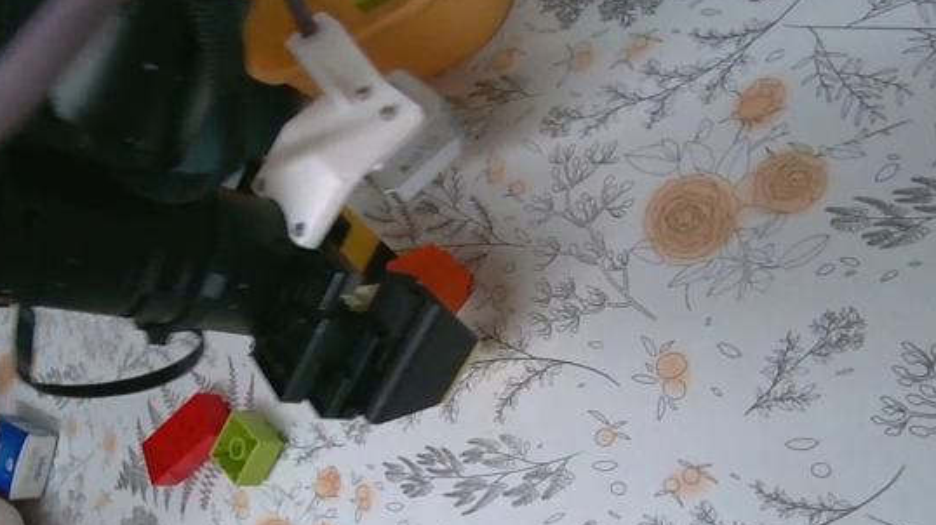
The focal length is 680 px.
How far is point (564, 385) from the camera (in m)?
0.31
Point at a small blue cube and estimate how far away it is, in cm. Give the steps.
Location: (16, 452)
Edge pixels: (1, 492), (30, 423)
Span in the image = sqrt((30 - 1)**2 + (492 - 423)**2) = 75 px
True span ~ 5.6 cm
Distance = focal length * true span / span in the image = 680 * 5.6 / 75 = 50.8 cm
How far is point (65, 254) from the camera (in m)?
0.20
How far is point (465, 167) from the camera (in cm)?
36.6
